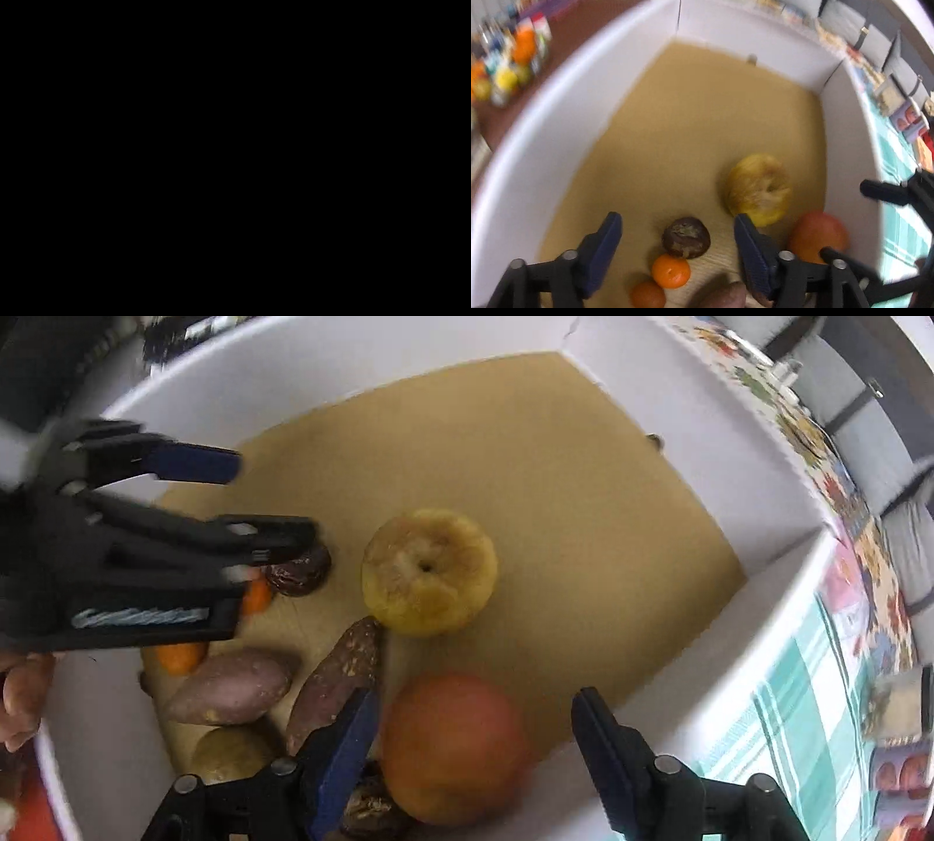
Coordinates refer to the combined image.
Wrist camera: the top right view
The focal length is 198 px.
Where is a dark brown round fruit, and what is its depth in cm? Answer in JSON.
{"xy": [686, 238], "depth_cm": 14.9}
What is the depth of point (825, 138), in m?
0.240
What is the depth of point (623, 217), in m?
0.181
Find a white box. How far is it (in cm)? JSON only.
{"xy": [518, 150], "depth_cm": 10.4}
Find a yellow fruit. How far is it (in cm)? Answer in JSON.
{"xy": [757, 193], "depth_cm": 15.2}
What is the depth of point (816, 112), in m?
0.262
